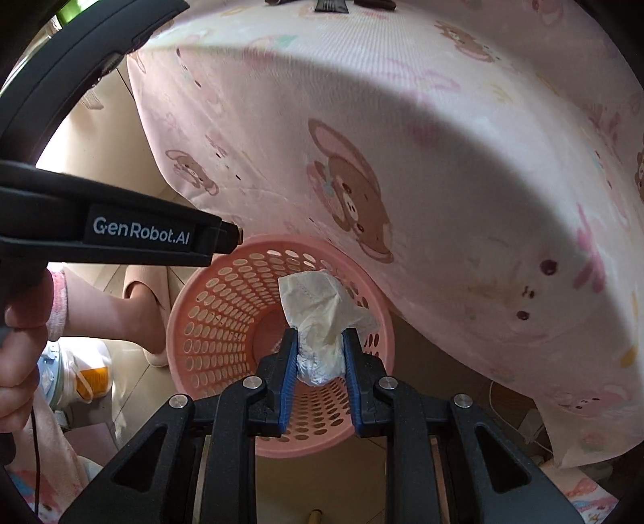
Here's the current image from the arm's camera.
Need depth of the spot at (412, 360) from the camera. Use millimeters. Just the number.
422
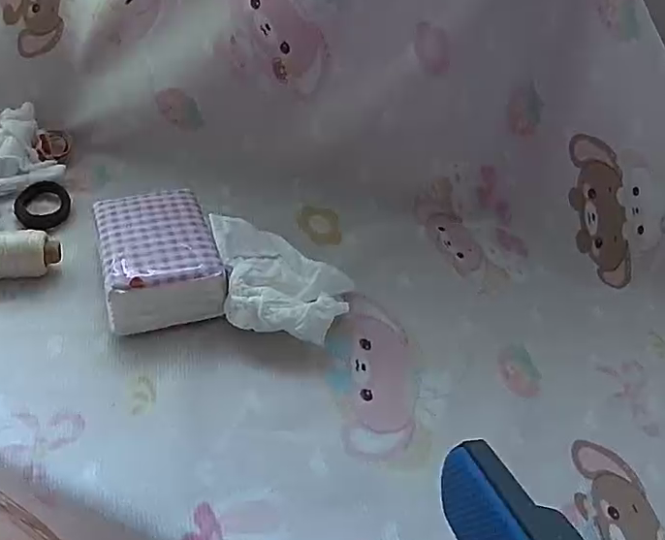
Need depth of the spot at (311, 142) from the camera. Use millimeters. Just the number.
340
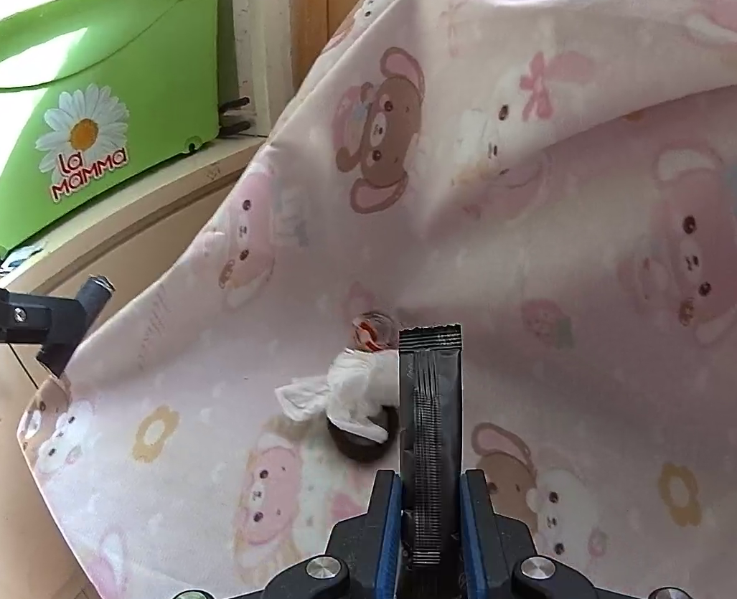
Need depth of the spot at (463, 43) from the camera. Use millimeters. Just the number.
190
